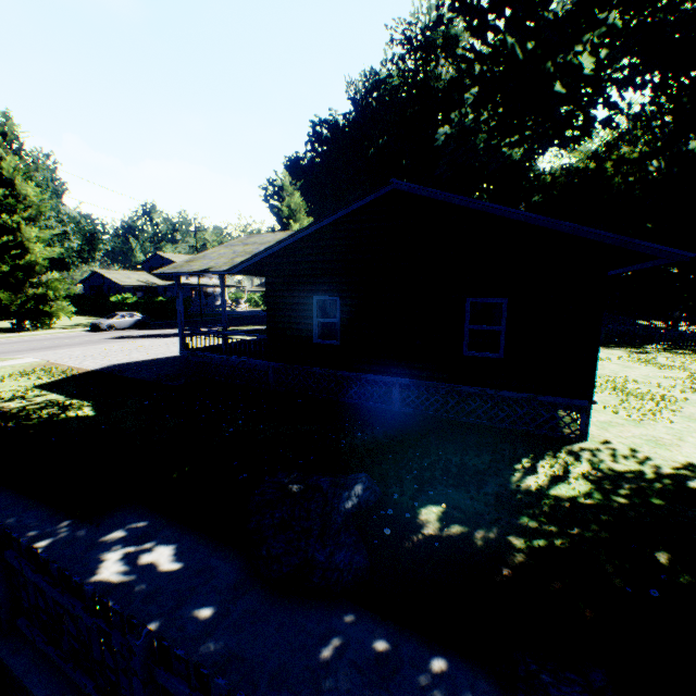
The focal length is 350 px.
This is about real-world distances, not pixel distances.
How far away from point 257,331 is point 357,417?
23776 mm

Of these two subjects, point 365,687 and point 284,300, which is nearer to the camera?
point 365,687

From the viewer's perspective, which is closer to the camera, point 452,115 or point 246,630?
point 246,630

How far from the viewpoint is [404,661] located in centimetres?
452

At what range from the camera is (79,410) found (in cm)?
1098

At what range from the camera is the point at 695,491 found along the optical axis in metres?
6.65

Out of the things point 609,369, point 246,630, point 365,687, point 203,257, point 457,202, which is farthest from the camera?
point 609,369

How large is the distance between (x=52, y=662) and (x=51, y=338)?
31.2 meters

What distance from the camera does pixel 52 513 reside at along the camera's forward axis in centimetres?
748

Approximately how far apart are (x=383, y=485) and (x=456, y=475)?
1.54 m

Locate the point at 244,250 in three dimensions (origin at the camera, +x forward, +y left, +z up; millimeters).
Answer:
(15438, 4607, 4318)

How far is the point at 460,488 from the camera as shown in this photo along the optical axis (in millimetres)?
6703

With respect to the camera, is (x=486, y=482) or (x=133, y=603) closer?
(x=133, y=603)

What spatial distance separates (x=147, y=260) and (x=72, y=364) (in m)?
52.2

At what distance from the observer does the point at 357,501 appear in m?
6.14

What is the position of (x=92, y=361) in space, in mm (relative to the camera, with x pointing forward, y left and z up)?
(18438, 13511, -720)

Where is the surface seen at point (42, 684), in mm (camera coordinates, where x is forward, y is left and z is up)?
(3344, 2931, -3234)

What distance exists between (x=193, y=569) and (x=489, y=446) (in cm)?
675

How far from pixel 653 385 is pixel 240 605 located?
16.7 metres

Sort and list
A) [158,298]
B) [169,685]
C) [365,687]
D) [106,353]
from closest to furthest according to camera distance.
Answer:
[169,685]
[365,687]
[106,353]
[158,298]

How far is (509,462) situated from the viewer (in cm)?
770

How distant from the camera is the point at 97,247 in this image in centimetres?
5003

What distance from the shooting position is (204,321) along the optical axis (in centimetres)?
4203
